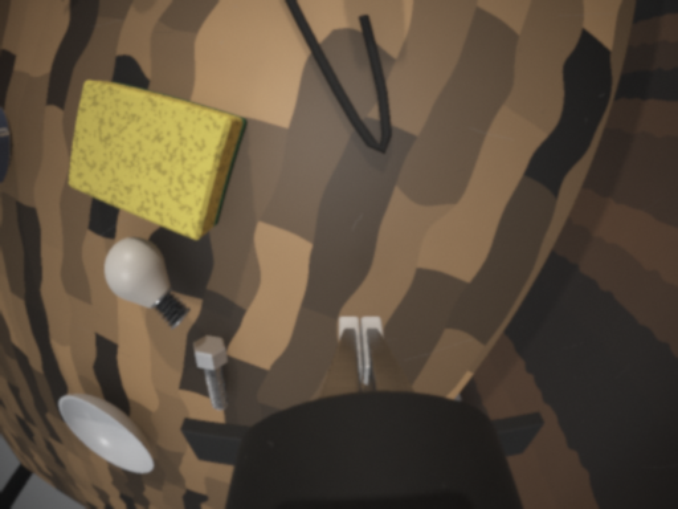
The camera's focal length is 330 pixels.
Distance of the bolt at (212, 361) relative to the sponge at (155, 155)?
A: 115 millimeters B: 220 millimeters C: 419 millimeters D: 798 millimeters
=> A
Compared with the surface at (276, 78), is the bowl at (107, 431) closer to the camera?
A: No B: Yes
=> A
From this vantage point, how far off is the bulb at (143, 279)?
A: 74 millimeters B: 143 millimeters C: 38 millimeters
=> B
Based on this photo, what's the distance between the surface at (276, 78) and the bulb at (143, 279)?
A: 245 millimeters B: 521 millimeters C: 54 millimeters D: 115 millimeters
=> D
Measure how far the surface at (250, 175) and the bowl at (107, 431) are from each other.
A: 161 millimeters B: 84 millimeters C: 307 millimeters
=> C
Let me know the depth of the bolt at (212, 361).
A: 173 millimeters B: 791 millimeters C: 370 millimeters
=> A
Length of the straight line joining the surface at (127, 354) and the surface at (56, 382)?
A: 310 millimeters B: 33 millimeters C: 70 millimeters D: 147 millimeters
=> D
